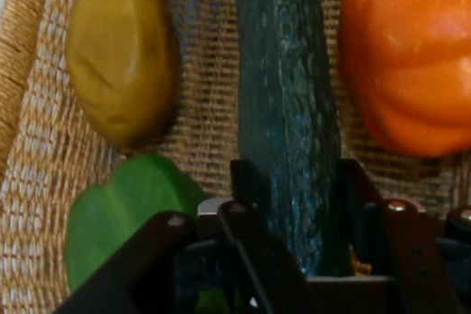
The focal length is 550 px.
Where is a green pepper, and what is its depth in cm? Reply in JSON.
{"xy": [126, 219], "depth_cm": 23.2}
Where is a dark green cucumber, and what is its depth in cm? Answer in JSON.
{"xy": [280, 60], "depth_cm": 17.6}
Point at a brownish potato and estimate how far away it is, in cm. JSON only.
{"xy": [122, 55], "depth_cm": 26.6}
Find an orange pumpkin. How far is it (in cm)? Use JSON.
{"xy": [417, 42], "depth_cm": 18.3}
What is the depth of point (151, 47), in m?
0.271
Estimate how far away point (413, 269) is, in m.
0.105
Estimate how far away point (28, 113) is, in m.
0.299
